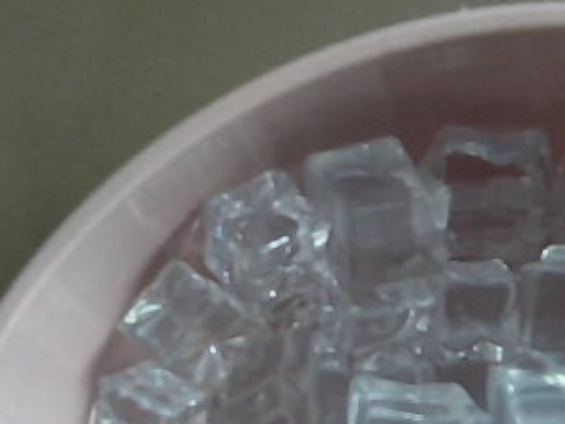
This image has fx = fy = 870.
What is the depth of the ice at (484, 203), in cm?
17.3
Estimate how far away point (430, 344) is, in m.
0.172
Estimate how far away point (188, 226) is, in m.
0.165
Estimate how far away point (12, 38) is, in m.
0.219
